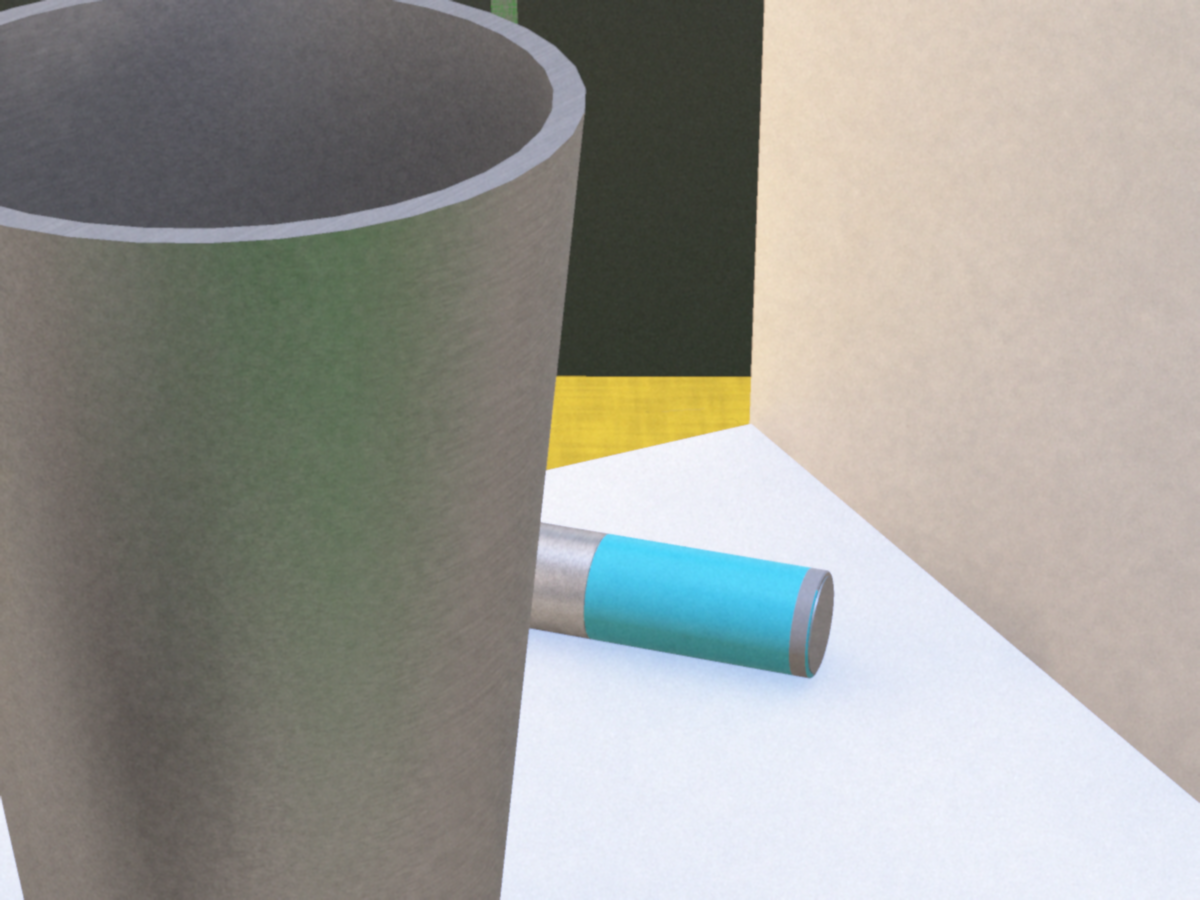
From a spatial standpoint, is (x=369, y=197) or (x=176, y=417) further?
(x=369, y=197)

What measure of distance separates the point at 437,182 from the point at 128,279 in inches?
2.42

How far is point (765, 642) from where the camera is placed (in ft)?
1.23

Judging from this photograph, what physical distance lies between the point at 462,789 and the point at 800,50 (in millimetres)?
156

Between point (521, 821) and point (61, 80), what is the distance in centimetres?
11.0

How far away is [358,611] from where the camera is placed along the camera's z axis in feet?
0.87

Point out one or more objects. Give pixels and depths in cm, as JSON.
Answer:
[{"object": "battery", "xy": [682, 600], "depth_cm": 37.7}]

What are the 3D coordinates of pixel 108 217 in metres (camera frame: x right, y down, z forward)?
(-0.051, -0.024, 0.302)

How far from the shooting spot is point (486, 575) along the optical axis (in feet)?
0.90

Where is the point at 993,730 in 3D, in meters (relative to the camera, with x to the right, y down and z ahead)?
(0.050, 0.036, 0.371)

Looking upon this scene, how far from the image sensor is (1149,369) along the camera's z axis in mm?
347

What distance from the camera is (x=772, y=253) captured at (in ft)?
1.40

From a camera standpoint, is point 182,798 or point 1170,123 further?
point 1170,123

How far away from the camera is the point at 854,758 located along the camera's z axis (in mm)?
365

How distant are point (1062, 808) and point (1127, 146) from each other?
8.1cm

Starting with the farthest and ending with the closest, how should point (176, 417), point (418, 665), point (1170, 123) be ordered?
point (1170, 123)
point (418, 665)
point (176, 417)

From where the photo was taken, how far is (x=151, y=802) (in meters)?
0.28

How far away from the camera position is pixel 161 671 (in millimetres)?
266
